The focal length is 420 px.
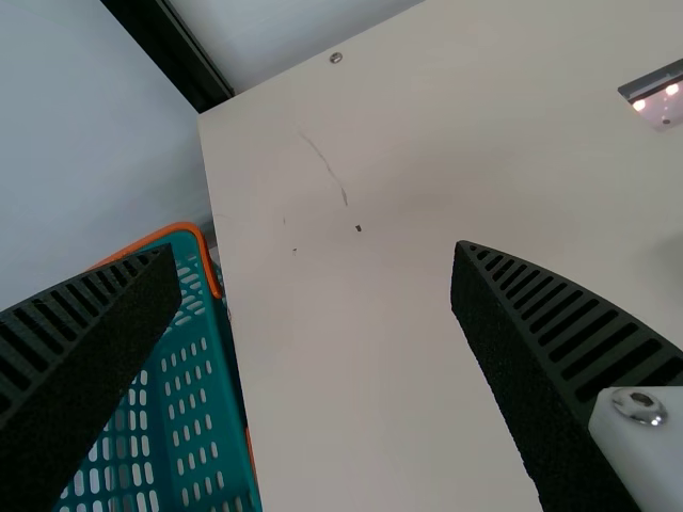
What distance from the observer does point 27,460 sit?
6.9 centimetres

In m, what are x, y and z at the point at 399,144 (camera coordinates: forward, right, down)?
(0.368, 0.051, -0.093)

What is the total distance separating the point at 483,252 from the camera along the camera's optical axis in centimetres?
11.1

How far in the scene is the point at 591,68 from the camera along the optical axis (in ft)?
1.11

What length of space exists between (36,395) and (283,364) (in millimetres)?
257

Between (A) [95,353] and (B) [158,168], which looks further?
(B) [158,168]

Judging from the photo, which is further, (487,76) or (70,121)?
(70,121)

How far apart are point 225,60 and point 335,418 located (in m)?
0.40

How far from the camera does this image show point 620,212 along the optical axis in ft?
0.94

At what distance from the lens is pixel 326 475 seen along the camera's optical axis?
279 millimetres

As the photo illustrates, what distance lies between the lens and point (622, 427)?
60 mm

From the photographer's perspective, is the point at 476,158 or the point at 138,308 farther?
the point at 476,158

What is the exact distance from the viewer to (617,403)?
63mm

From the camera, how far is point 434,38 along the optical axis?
15.98 inches

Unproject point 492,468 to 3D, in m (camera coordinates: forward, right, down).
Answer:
(0.251, 0.092, 0.134)

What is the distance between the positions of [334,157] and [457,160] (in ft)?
0.36

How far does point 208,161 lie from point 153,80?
127mm

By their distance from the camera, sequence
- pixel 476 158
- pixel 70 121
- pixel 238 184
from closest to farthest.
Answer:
pixel 476 158
pixel 238 184
pixel 70 121

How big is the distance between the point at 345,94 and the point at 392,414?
0.30 meters

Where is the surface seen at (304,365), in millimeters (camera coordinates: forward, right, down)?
(314, -28, 87)

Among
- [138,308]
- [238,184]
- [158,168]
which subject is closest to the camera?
[138,308]

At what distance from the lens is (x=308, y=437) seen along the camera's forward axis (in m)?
0.29

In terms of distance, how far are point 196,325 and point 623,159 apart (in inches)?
21.99
